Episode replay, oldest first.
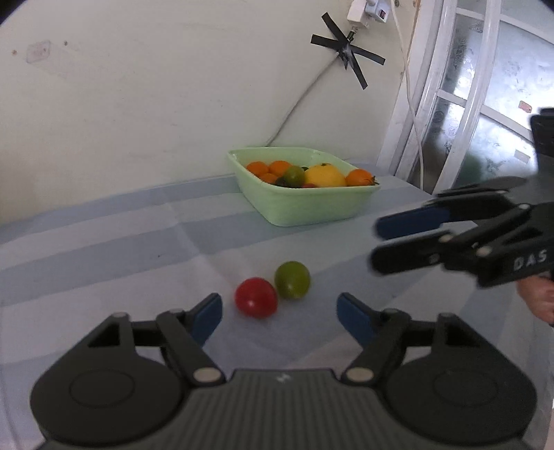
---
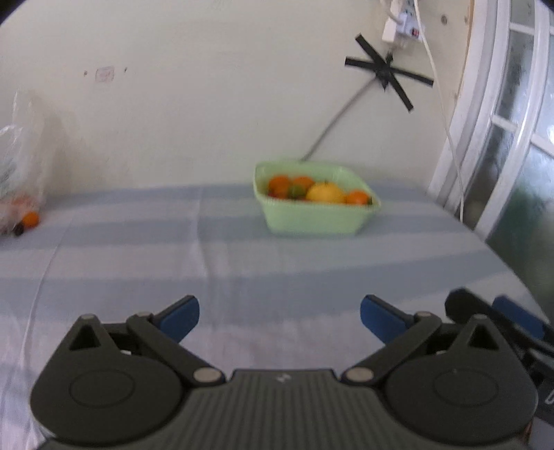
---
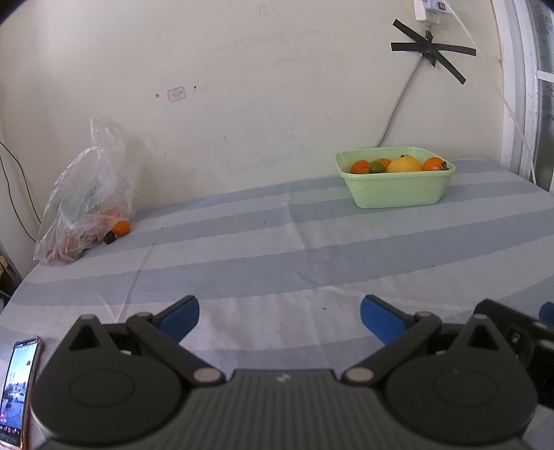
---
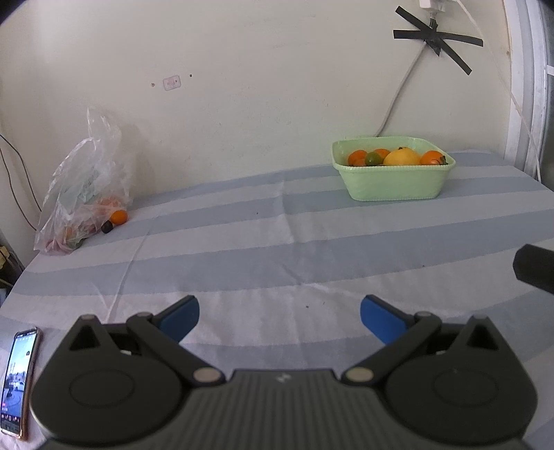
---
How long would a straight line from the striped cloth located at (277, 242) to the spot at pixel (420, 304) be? 0.164 metres
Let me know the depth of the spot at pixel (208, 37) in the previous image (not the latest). 0.337 metres
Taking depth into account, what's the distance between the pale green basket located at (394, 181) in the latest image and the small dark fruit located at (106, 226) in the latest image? 0.477 metres
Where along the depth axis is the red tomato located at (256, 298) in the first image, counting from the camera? 0.172 metres
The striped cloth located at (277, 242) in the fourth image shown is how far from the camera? 0.288 metres
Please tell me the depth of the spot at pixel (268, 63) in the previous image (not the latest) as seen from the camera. 0.376 metres
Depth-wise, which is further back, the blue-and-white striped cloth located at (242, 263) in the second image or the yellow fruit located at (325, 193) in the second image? The yellow fruit
